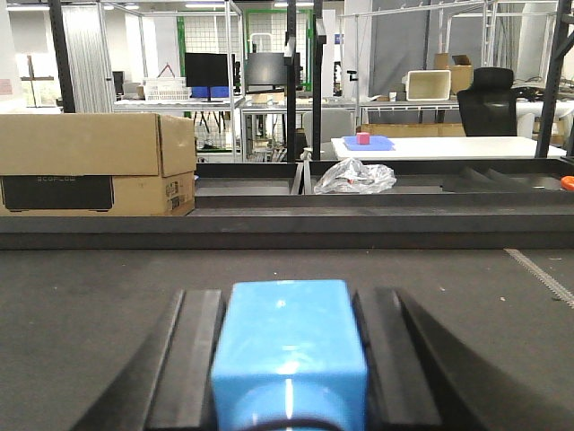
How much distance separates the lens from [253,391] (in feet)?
0.253

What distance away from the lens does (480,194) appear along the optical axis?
1134 mm

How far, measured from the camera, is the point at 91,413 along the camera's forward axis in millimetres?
73

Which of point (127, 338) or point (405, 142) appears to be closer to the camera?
point (127, 338)

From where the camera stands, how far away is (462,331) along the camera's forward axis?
0.657m

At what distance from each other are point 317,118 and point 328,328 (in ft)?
6.031

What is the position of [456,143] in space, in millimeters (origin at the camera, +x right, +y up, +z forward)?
(863, 288, 2259)

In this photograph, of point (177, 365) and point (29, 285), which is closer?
point (177, 365)

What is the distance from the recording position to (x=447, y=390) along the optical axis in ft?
0.245

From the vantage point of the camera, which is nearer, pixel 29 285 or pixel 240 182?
pixel 29 285

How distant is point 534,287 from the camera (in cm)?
77.3

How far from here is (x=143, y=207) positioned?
95.2 centimetres

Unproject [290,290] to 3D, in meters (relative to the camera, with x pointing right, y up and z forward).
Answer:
(0.001, -0.021, 0.104)

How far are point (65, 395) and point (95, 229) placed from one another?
45.4 cm

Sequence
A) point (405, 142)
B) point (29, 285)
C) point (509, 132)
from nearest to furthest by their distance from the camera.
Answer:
point (29, 285)
point (405, 142)
point (509, 132)

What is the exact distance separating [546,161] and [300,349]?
2036mm

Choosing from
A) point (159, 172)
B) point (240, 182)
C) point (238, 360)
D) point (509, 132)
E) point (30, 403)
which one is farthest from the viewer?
point (509, 132)

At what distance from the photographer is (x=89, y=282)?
0.819 m

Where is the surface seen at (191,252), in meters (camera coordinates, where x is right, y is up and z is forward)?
(-0.200, -0.111, 0.938)

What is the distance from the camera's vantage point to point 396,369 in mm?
82

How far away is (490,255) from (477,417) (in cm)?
91.7

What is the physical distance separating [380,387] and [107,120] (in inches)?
37.02

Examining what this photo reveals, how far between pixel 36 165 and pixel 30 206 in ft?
0.299
